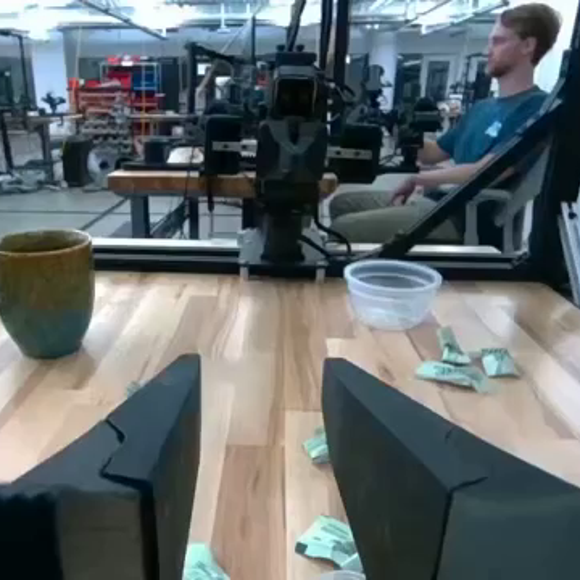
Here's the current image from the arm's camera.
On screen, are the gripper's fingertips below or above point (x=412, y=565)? above
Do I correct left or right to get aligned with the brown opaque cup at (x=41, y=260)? left
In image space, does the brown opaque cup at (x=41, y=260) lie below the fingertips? no
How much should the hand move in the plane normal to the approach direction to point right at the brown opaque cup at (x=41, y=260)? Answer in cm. 17.7 cm to the left, 7.8 cm down
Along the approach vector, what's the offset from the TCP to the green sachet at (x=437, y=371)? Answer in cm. 34.1 cm
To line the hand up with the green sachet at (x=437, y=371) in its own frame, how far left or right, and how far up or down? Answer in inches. 7.6 in to the right, 7.1 in down
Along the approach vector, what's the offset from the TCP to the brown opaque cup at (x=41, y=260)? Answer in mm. 363 mm
